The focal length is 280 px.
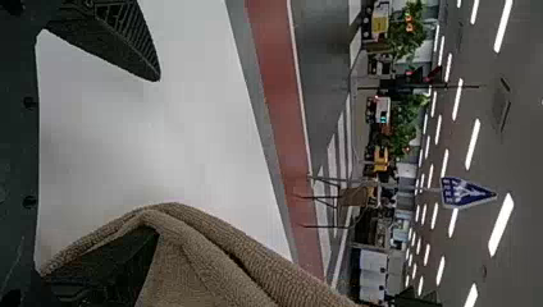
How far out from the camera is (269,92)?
2461 millimetres

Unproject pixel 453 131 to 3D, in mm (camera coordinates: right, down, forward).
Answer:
(4870, -568, 7348)

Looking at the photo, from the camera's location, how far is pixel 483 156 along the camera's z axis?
5.175m

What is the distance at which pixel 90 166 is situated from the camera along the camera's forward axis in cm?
20.1

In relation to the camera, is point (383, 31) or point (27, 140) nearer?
point (27, 140)

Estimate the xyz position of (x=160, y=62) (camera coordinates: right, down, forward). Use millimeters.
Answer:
(-103, -84, 255)

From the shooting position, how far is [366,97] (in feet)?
27.038

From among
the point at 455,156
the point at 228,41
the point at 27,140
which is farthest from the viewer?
the point at 455,156

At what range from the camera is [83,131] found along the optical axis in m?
0.195

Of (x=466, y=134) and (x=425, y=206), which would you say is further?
(x=425, y=206)

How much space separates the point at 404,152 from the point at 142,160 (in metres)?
10.531

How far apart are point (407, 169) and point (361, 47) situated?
4.761 meters

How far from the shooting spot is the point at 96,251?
145 mm

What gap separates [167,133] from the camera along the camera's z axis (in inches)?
10.57

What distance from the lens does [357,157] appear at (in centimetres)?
752.8

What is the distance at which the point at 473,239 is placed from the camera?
517.6cm

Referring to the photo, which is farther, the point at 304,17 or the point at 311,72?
the point at 311,72

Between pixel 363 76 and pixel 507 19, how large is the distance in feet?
9.553

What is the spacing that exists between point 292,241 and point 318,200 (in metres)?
0.957

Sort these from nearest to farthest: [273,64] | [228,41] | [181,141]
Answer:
1. [181,141]
2. [228,41]
3. [273,64]

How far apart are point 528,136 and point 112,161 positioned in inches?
196.88

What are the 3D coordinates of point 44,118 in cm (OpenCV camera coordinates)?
(-14.3, -2.1, 17.3)

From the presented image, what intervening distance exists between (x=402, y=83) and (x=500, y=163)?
9.831 feet
